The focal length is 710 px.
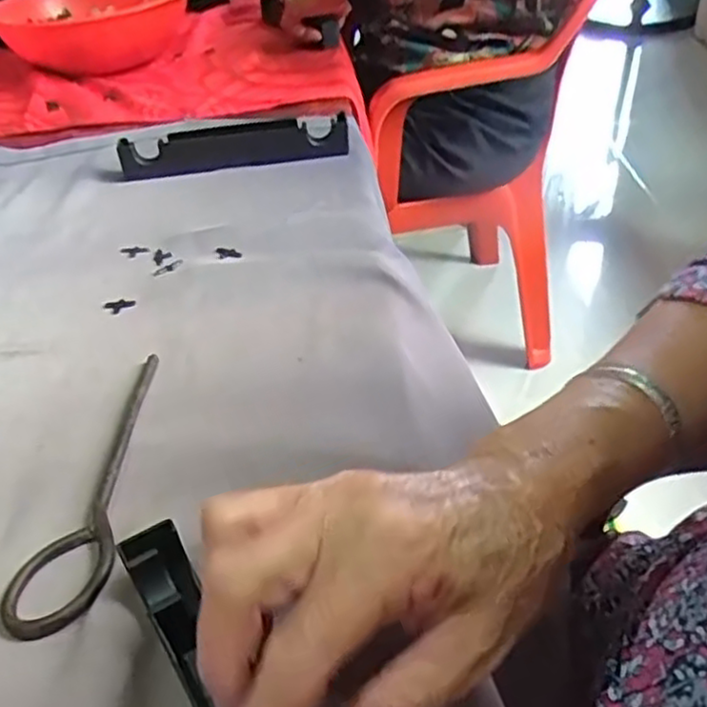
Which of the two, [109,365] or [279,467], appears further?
[109,365]

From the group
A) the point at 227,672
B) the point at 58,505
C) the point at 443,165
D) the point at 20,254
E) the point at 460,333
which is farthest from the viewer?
the point at 460,333

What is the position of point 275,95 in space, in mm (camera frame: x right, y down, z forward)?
(-83, -272, 766)

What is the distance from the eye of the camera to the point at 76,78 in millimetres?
830

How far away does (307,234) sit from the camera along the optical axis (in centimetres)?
51.2

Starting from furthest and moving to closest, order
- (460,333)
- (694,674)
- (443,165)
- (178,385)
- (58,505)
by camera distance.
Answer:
1. (460,333)
2. (443,165)
3. (178,385)
4. (58,505)
5. (694,674)

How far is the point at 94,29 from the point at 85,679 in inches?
28.34

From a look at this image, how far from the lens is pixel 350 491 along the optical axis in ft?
0.74

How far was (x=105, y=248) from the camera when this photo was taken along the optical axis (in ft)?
1.74

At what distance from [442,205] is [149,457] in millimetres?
748

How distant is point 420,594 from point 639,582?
0.20 m

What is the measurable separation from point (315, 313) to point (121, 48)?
55.3cm

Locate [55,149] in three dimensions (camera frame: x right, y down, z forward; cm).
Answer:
(-28.6, -19.5, 67.8)

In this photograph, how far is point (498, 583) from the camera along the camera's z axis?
0.22 meters

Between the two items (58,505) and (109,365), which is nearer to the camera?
(58,505)

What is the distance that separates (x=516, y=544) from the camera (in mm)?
224

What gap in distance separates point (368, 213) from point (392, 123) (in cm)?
38.5

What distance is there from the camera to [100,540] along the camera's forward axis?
1.016 feet

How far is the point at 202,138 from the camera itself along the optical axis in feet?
1.98

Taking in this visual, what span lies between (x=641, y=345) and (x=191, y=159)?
418 mm

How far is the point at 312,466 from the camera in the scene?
0.34 meters

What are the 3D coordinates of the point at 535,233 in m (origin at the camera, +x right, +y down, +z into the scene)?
(0.281, -0.184, 1.125)

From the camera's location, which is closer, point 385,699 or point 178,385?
point 385,699
